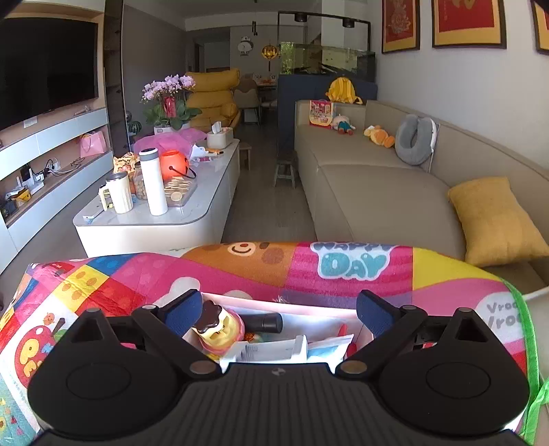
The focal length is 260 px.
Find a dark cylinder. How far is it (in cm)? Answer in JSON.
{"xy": [264, 323], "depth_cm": 26.3}
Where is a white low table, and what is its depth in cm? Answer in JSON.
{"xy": [148, 223], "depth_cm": 75.2}
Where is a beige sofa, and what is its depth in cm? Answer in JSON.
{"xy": [377, 192], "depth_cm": 89.5}
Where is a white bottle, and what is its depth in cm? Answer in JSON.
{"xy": [153, 182], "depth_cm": 72.7}
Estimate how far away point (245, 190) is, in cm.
184.0
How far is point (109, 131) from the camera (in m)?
2.292
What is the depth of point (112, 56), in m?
1.981
